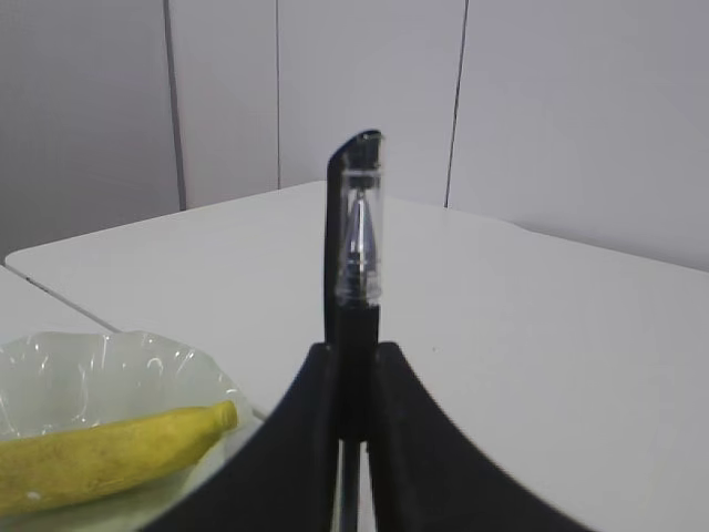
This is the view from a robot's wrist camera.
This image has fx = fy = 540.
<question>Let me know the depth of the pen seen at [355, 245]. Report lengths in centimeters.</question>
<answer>11.0 centimeters</answer>
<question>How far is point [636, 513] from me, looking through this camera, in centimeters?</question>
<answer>32.3 centimeters</answer>
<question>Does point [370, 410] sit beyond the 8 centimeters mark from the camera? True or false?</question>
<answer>true</answer>
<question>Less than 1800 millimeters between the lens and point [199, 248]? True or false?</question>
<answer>true</answer>
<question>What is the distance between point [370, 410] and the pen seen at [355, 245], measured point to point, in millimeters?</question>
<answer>33 millimeters</answer>
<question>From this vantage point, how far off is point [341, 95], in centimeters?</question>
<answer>102.0 centimeters</answer>
